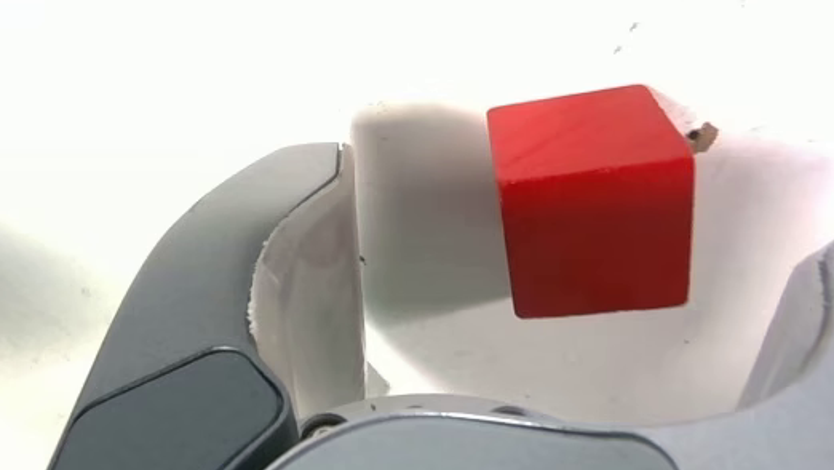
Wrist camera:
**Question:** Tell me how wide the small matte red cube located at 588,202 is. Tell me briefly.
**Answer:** Looks like 3.9 cm.

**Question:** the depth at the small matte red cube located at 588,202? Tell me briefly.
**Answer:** Depth: 13.2 cm.

